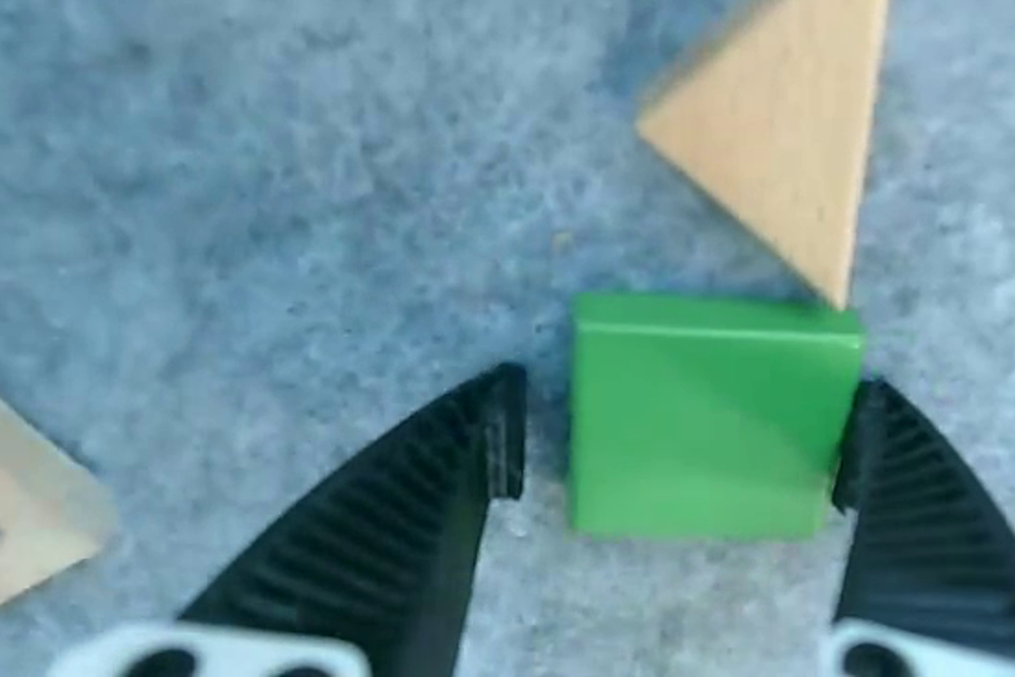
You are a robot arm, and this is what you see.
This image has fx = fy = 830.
What's the z-distance of the plain wooden triangle from the camera? A rough figure will do. Use a full sentence.

In camera coordinates, the plain wooden triangle has a depth of 79 mm.

what is distance of the green square to the camera
A rough figure will do. Use a full sentence.

The z-distance from the camera to the green square is 104 mm.

Planning a pinch grasp on the green square: how wide is it? A rough figure will do. Use a full sentence.

The green square is approximately 34 mm in width.

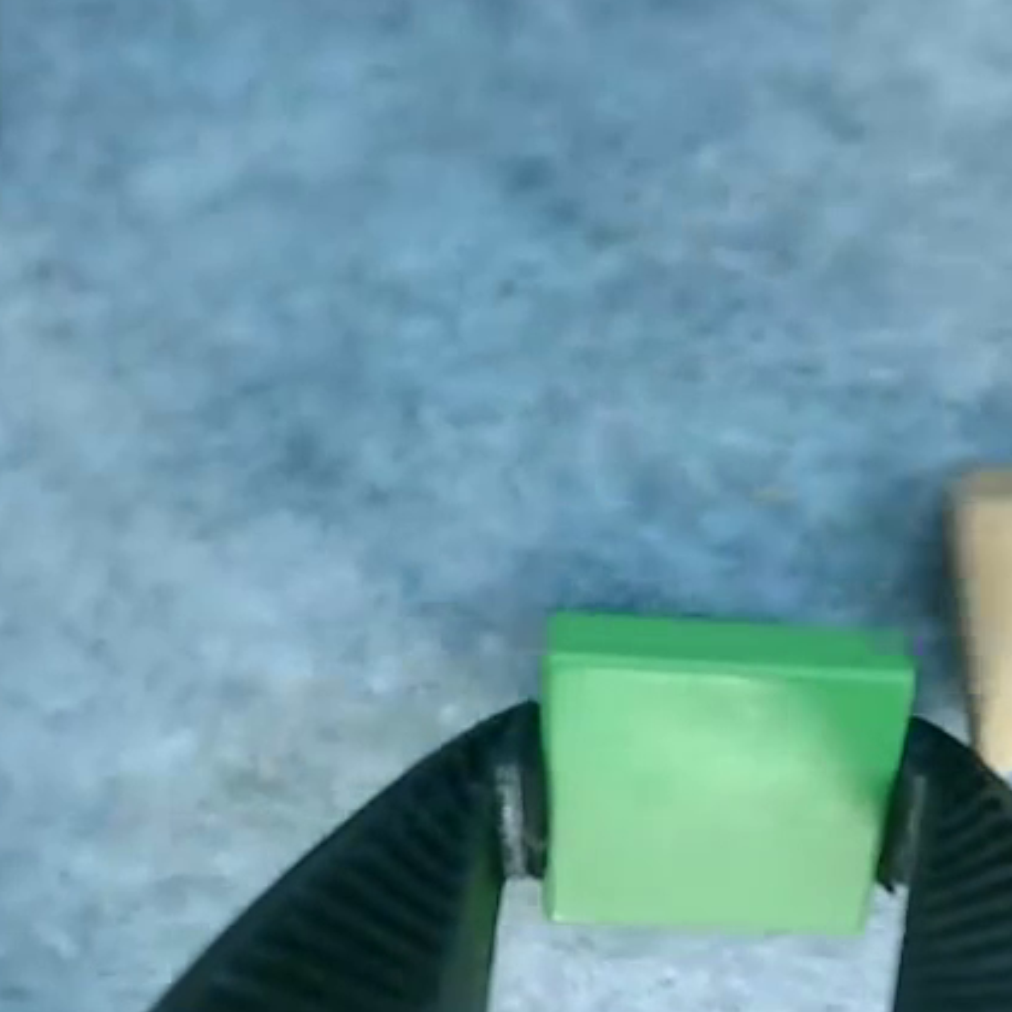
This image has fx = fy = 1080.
What's the z-distance of the green square from the camera? A rough figure will do. Use a full sentence.

In camera coordinates, the green square has a depth of 110 mm.

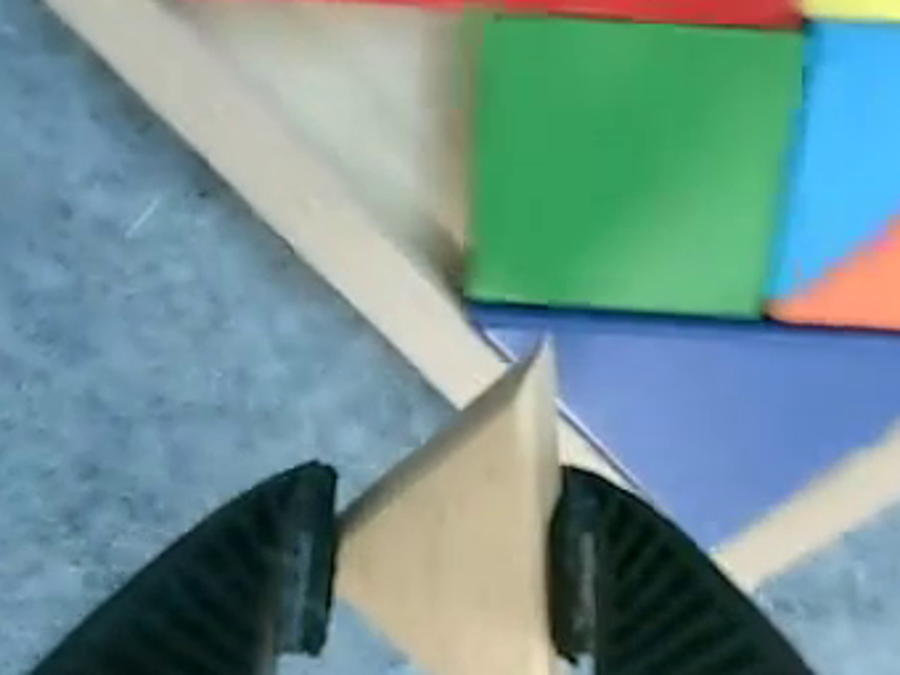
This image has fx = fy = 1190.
What's the z-distance of the green square from the camera? A rough figure will do. Use a full sentence.

In camera coordinates, the green square has a depth of 135 mm.

